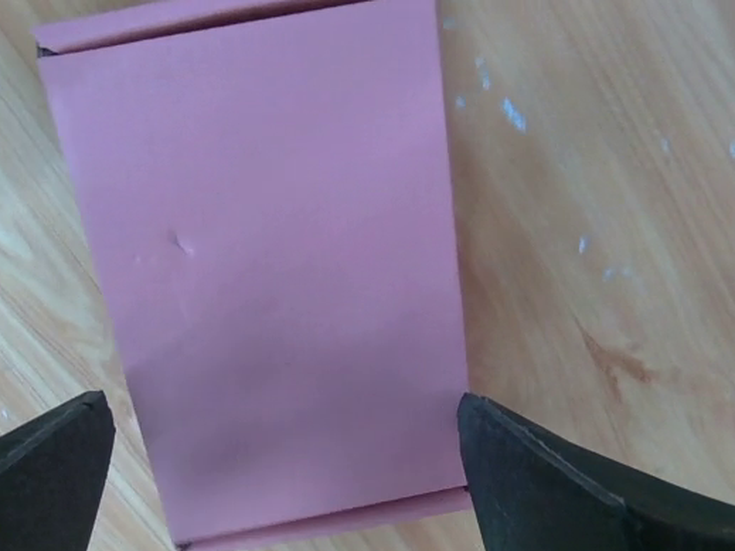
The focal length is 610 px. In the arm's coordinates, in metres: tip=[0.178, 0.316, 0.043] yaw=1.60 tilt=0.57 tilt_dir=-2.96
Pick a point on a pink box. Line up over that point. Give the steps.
Pink box: at (252, 112)
Where the gripper would land: (265, 410)
Gap right in the image ≈ -0.001 m
Gap up in the image ≈ 0.069 m
Image right, in the arm's axes = (cos(yaw), sin(yaw)) = (cos(1.60), sin(1.60)) = (-0.029, 1.000)
Image up, in the arm's axes = (-sin(yaw), cos(yaw)) = (-1.000, -0.029)
Move = gap right · image right + gap up · image up = -0.001 · (-0.029, 1.000) + 0.069 · (-1.000, -0.029) = (-0.069, -0.003) m
Target = tip + move = (0.178, 0.316) + (-0.069, -0.003) = (0.109, 0.313) m
Distance to move = √((-0.069)² + (-0.003)²) = 0.069 m
Lined up before moving (within 0.02 m)? 0.069 ≥ 0.02, so no
